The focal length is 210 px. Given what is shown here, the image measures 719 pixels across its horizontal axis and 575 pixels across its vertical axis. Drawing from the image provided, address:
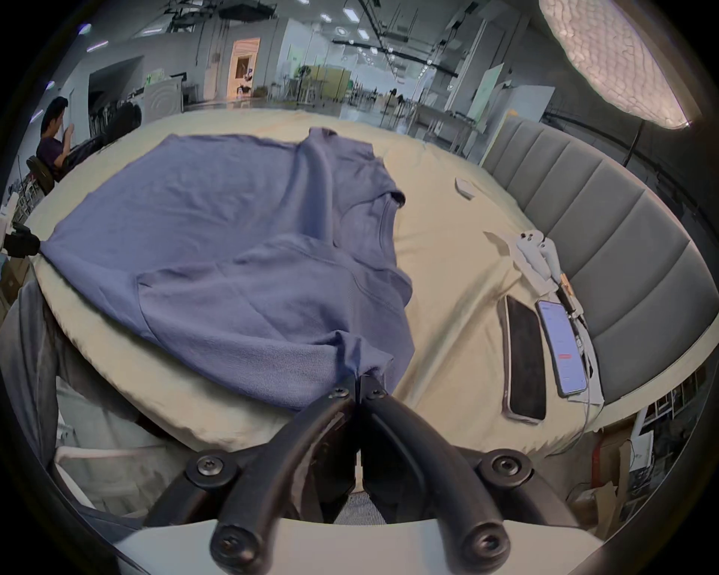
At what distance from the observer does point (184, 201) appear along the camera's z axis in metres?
0.212

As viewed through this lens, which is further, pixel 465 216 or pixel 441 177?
pixel 441 177

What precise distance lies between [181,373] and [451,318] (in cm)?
25.5

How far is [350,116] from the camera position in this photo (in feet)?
12.175

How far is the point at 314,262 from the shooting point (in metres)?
0.188

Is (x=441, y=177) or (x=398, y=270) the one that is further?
(x=441, y=177)

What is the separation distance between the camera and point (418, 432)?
0.059 m

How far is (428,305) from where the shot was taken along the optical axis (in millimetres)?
213

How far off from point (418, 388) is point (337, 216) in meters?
0.210

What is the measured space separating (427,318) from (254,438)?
18.3 cm

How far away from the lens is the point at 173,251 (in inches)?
6.38

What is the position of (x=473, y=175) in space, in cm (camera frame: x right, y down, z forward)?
(43.8, -43.3, 66.8)

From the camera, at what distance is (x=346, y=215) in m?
0.262

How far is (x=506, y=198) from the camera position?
1.911ft

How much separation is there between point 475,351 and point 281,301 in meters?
0.190

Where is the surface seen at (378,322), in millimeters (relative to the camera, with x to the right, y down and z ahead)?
(16, 28, 174)

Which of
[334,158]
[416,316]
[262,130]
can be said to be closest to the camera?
[416,316]

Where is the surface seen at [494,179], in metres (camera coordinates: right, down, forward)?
(0.597, -0.479, 0.739)

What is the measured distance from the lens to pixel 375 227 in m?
0.257

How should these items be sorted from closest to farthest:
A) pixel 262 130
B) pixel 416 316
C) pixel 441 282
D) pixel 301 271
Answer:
pixel 301 271
pixel 416 316
pixel 441 282
pixel 262 130

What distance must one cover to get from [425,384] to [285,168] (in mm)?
381

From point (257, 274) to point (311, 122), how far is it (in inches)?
29.27

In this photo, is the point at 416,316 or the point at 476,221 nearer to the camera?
the point at 416,316
